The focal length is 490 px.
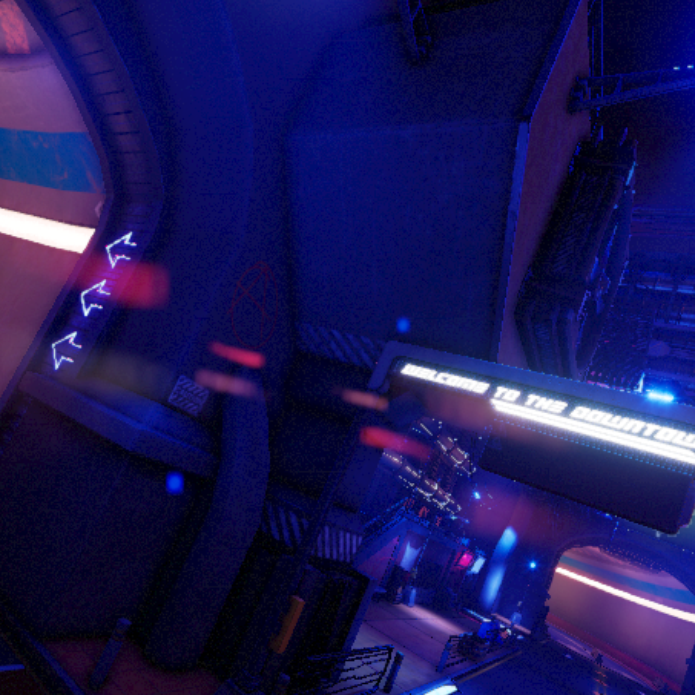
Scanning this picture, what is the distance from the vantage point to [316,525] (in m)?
8.17

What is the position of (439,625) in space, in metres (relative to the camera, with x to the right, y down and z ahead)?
(5.14, 15.80, 26.97)

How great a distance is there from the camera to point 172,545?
9.67m

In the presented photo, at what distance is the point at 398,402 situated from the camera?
39.1ft

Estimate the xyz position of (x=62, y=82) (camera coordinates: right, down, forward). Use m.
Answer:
(-7.15, -6.54, 12.30)

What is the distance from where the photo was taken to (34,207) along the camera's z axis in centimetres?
1514

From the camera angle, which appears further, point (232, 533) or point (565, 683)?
point (565, 683)

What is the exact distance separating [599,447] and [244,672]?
649 cm

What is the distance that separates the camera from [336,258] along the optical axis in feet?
36.0

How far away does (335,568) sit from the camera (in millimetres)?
11602

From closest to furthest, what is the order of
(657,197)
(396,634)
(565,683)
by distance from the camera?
(396,634), (565,683), (657,197)

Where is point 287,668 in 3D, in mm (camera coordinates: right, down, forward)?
(-1306, 6946, 9919)

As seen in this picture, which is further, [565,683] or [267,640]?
[565,683]

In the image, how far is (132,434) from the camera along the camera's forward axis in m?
8.21

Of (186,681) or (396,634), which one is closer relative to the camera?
(186,681)

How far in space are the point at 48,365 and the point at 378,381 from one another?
8.26 metres

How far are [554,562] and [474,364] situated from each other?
53244mm

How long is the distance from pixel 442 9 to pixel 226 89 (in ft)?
16.3

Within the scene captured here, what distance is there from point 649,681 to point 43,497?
6665 centimetres

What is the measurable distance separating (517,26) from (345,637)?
13.2 m

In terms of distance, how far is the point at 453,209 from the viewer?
30.2 feet

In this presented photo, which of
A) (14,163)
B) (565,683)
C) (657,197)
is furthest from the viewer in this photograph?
(657,197)

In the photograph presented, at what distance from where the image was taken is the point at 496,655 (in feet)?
84.2
